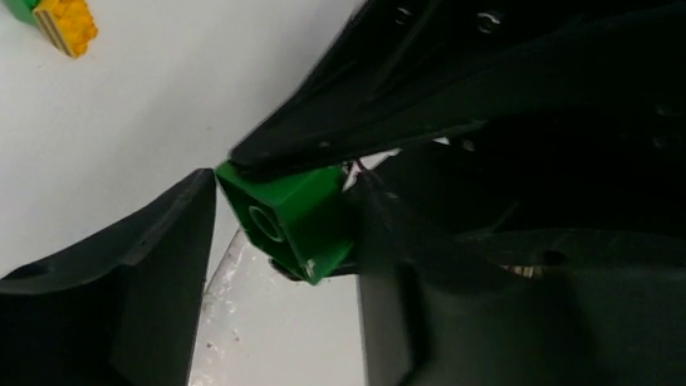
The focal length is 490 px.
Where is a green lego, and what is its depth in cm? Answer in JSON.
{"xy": [300, 216], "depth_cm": 12.7}
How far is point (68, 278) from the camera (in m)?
0.068
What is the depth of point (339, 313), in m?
0.630
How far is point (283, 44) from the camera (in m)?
0.563
